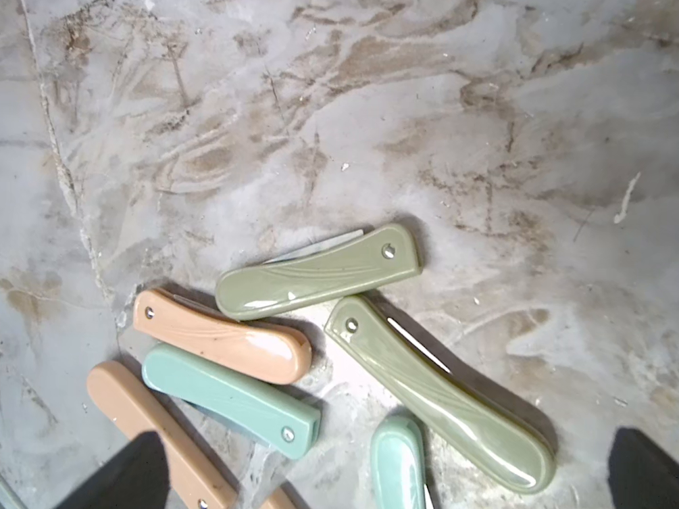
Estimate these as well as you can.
From the wrist camera view, how far is the sage knife seen at (440,396) from the fingertips in centimetres?

8.2 centimetres away.

Do you know how far the fingertips are from the teal knife seen at (400,495) in centimetres?

Around 10.2 centimetres, I'd say.

